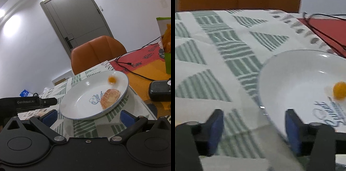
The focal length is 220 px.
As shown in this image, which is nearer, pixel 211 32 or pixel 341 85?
pixel 341 85

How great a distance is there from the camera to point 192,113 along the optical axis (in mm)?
236

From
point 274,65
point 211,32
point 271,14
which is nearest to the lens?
point 274,65

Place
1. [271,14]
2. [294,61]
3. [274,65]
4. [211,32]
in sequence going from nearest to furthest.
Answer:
1. [274,65]
2. [294,61]
3. [211,32]
4. [271,14]

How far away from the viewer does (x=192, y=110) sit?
238 millimetres

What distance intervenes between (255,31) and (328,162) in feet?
1.190

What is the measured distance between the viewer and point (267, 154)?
217 millimetres

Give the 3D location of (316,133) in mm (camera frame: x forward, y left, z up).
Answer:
(99, -26, -23)

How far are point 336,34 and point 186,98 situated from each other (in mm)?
398

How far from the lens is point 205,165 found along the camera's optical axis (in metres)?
0.194

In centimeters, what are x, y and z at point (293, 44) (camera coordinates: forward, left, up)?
(40.2, -6.3, 7.7)

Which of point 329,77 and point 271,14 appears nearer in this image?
point 329,77

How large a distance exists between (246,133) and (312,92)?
4.64 inches

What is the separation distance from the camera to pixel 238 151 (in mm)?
213

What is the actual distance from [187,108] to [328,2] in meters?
0.971

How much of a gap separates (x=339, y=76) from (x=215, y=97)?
183 mm

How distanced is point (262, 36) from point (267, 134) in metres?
0.218

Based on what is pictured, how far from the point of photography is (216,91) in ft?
0.881

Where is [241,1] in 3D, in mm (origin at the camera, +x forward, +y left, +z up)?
(728, 68, 291)

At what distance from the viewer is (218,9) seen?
2.155 ft

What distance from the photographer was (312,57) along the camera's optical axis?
320 millimetres

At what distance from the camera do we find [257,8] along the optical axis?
0.756 meters
